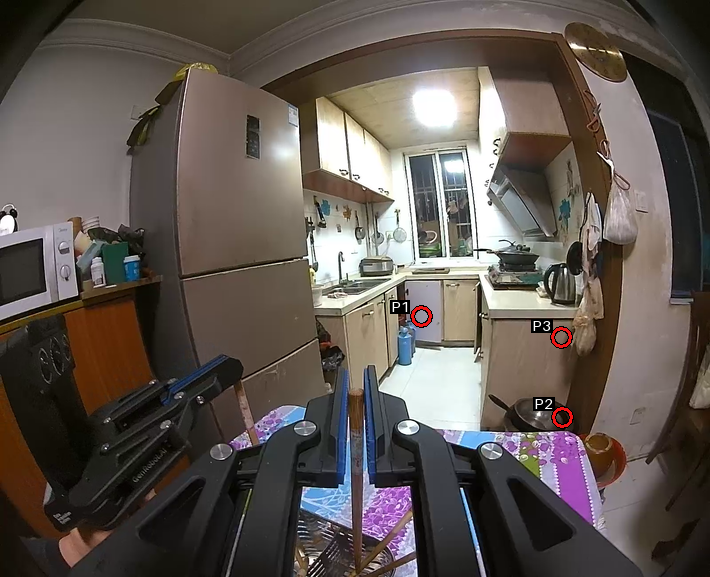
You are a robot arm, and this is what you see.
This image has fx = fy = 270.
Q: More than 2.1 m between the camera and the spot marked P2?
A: No.
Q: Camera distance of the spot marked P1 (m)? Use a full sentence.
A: In this image, the depth of the spot marked P1 is roughly 2.82 m.
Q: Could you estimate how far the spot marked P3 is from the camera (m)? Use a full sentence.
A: The camera sees the spot marked P3 at a depth of 1.06 m.
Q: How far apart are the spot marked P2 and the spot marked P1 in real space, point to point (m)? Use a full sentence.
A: The 3D distance between the spot marked P2 and the spot marked P1 comes to 1.92 m.
